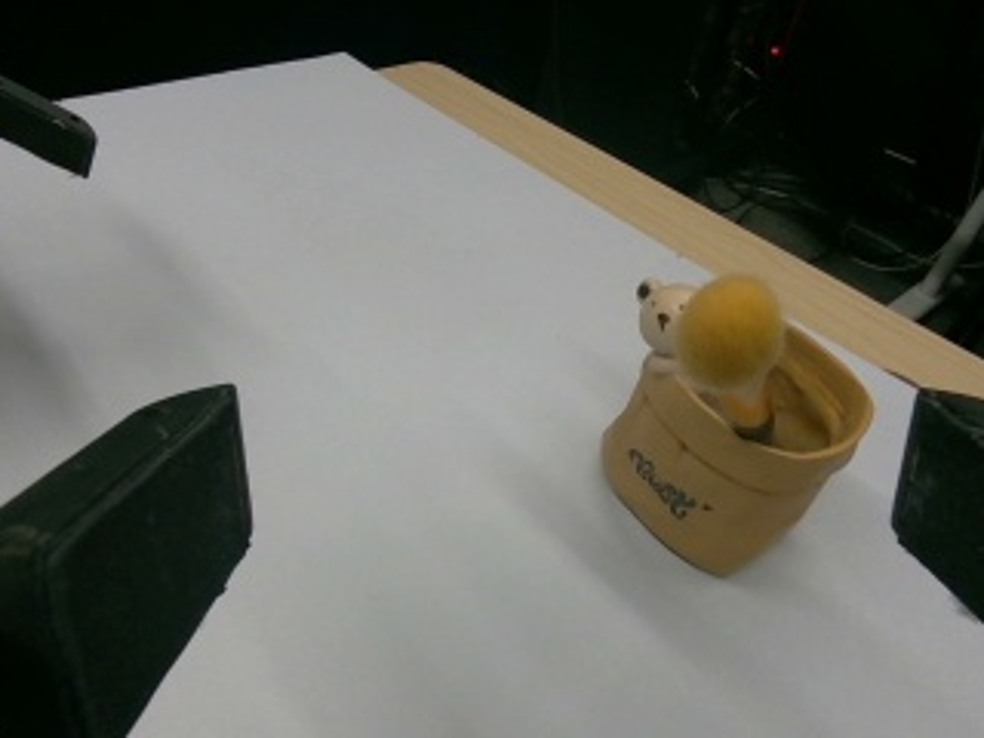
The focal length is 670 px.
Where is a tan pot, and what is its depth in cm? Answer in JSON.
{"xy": [718, 490], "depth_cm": 23.0}
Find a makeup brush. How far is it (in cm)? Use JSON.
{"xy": [727, 342], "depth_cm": 13.1}
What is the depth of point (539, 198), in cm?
46.4
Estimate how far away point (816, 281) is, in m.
0.46
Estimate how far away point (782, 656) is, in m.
0.24
